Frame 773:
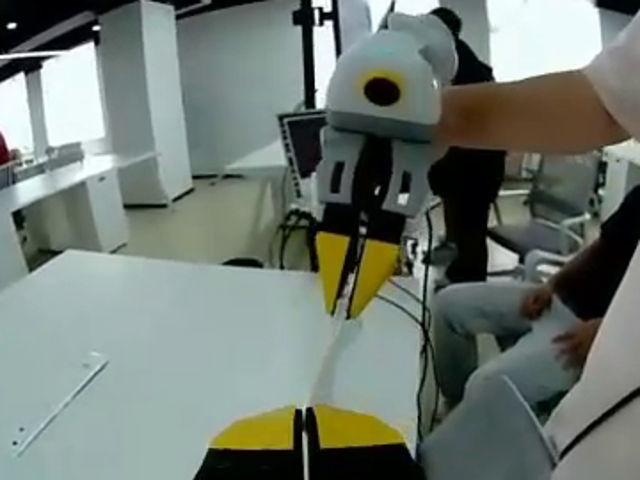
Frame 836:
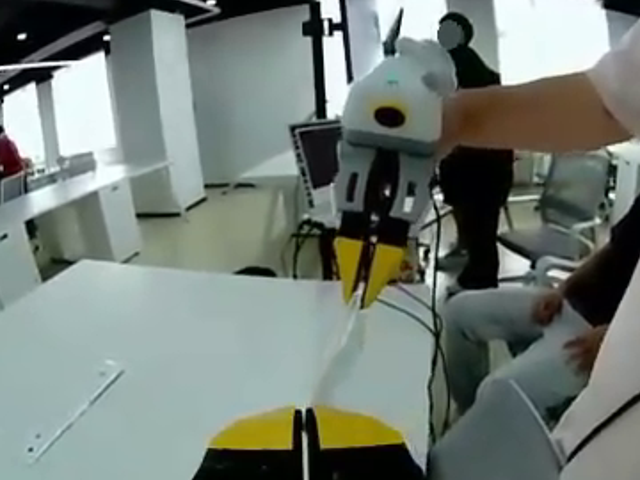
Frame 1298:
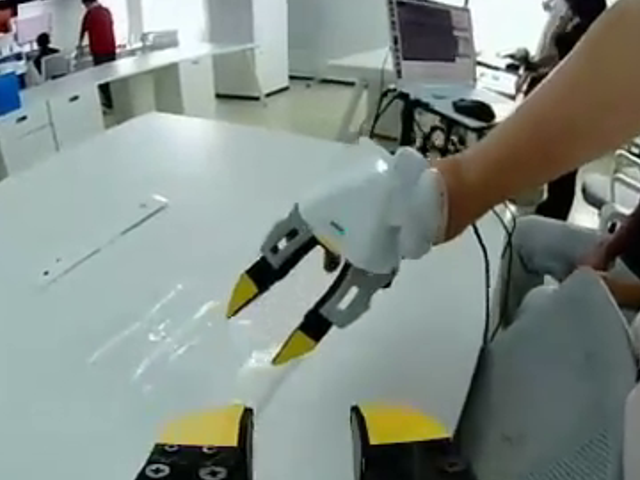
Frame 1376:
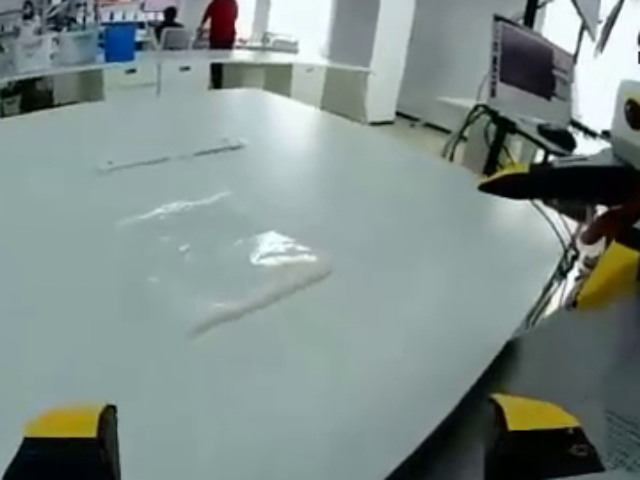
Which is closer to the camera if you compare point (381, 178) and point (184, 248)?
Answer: Between point (381, 178) and point (184, 248), the one closer to the camera is point (184, 248).
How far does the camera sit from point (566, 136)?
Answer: From the lens, point (566, 136) is about 0.65 m away.
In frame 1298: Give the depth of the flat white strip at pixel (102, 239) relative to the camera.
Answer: The distance between the lens and the flat white strip at pixel (102, 239) is 0.57 m.
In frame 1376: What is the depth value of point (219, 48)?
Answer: From the look of it, point (219, 48) is 3.76 m from the camera.
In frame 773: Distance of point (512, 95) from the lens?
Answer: From where the picture was taken, point (512, 95) is about 0.30 m away.
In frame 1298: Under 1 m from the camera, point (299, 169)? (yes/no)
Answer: Yes
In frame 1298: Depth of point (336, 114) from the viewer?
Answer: The camera sees point (336, 114) at a depth of 3.78 m.
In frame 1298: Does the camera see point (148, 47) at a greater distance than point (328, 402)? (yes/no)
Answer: Yes
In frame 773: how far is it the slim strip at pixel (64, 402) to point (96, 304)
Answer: The distance from the slim strip at pixel (64, 402) to point (96, 304) is 0.36 m.
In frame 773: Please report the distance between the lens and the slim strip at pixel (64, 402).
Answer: In camera coordinates, the slim strip at pixel (64, 402) has a depth of 0.51 m.
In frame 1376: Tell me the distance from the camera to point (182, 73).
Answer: From the look of it, point (182, 73) is 2.33 m from the camera.
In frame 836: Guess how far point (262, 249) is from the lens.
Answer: Point (262, 249) sits 3.17 m from the camera.
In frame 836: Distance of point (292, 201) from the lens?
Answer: Point (292, 201) appears at a camera distance of 3.05 m.
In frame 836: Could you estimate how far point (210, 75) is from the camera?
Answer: The distance from the camera to point (210, 75) is 4.86 m.
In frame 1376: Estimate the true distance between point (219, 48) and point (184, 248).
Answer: Going straight from point (219, 48) to point (184, 248) covers 4.12 m.
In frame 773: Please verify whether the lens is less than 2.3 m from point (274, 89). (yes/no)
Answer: No
